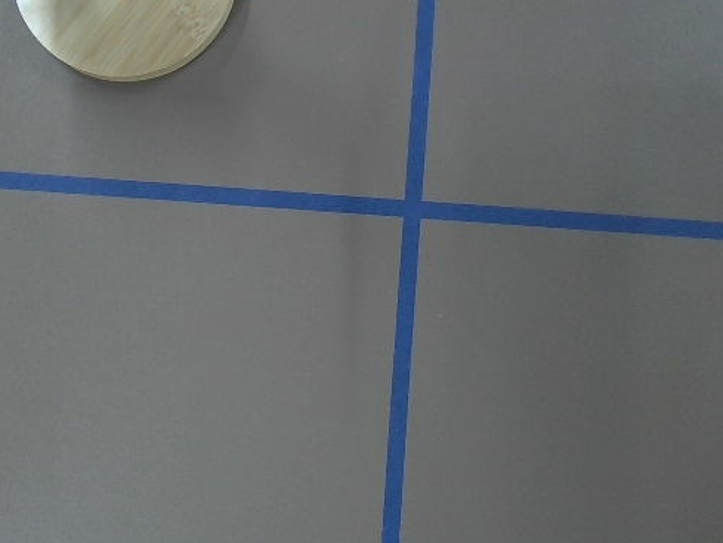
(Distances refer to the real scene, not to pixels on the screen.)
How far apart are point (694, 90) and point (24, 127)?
386 mm

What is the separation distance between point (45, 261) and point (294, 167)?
15.3 centimetres

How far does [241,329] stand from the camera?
0.39m

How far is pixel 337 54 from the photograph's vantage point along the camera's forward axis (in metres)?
0.40

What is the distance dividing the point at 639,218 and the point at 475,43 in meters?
0.14

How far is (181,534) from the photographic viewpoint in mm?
380

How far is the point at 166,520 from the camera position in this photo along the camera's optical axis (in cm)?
38.0

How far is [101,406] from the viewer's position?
382 mm

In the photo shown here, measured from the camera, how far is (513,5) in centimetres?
40.6

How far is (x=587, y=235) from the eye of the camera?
1.313 ft

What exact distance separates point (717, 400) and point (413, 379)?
0.566ft

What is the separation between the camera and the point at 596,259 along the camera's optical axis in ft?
1.31

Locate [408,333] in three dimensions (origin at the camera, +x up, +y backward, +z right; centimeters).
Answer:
(-3.5, -39.2, 2.7)

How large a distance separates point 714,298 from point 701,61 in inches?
5.36

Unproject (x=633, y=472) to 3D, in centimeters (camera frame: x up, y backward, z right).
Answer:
(-11.4, -39.3, 15.3)

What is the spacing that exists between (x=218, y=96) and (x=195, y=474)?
216mm

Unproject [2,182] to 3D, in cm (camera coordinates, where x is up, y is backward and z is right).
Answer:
(5.1, -38.7, -20.7)

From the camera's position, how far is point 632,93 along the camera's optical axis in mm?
406
